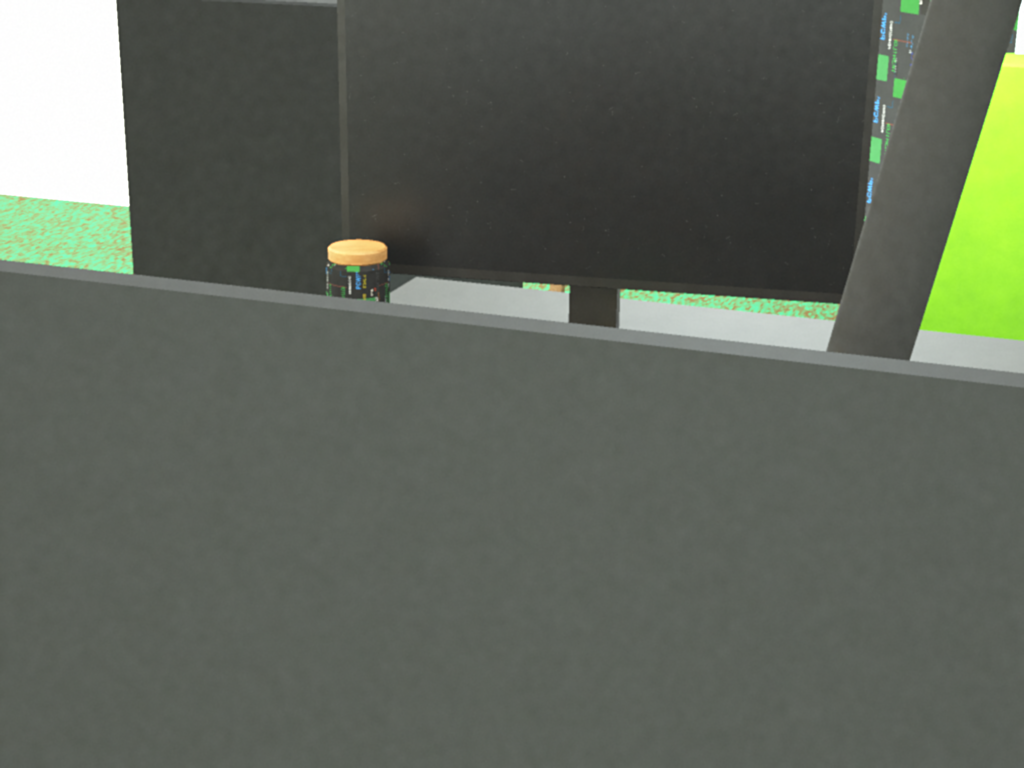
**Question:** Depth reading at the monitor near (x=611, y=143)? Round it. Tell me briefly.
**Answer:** Depth: 1.8 m.

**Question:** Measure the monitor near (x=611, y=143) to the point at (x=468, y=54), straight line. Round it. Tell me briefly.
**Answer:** Roughly 0.2 m in a straight line.

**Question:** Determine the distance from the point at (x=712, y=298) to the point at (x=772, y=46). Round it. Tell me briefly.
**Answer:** Around 3.8 m.

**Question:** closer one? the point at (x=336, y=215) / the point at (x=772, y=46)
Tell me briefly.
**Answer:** The nearer one is the point at (x=772, y=46).

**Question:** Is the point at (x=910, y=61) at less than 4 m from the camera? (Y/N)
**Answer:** N

